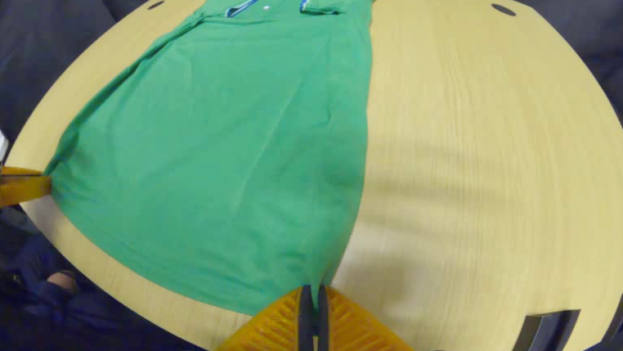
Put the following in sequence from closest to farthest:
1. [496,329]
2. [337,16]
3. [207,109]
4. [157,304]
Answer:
[496,329]
[157,304]
[207,109]
[337,16]

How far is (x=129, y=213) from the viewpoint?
186 mm

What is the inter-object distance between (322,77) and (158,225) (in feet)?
0.68

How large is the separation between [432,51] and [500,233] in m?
0.23

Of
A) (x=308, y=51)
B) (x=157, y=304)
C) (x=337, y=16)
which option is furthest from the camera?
(x=337, y=16)

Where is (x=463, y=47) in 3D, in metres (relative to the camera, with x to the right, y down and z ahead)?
(0.187, -0.179, 0.242)

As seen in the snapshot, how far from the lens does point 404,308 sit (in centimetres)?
13.5

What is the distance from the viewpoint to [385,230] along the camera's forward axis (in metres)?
0.16

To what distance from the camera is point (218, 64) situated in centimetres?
26.3

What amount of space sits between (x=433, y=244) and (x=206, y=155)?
0.620 ft

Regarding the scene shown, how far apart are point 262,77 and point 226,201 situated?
146 mm

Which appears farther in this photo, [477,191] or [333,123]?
[333,123]

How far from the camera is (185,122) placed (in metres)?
0.23

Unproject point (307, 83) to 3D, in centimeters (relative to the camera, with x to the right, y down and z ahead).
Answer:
(-0.4, -9.8, 22.9)

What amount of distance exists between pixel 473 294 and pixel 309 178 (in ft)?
0.49

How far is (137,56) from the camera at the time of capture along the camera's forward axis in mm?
317

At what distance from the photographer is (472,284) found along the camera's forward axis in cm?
13.4

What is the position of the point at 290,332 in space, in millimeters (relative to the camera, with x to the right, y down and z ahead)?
(-9, 75, 90)

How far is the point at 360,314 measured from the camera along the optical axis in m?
0.10

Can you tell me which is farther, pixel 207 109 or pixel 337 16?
pixel 337 16

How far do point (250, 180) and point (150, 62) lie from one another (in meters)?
0.28

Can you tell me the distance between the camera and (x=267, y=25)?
0.29 meters
